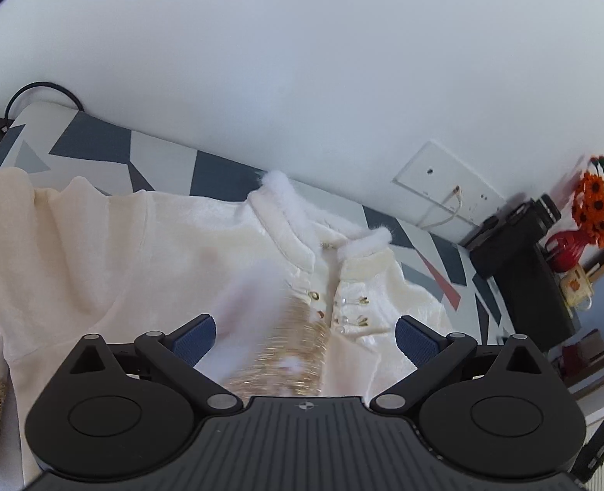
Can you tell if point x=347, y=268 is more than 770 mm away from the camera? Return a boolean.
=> False
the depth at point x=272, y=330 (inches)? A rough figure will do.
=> ~9 in.
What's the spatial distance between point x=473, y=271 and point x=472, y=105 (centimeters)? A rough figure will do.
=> ~38 cm.
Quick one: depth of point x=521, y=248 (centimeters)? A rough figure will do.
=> ~51 cm.
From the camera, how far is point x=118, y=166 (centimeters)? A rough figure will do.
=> ~27 cm.
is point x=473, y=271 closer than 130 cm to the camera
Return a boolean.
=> True
